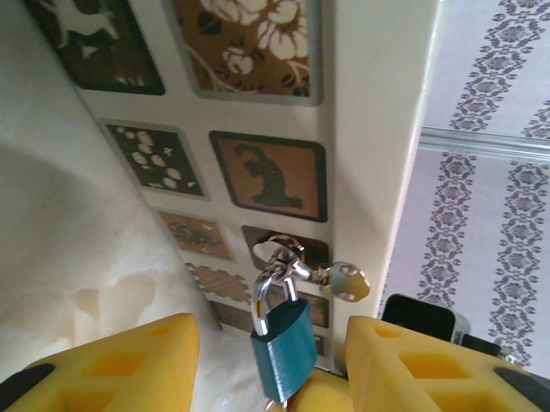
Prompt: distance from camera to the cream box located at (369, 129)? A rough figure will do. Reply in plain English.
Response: Somewhere near 6 cm.

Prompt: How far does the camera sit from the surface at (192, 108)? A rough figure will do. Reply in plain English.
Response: About 8 cm from the camera.

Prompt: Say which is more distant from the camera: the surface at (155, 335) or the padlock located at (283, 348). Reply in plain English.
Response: The padlock located at (283, 348) is the farther one.

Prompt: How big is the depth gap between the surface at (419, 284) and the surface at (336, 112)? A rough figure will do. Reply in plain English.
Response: Depth difference is 63 cm.

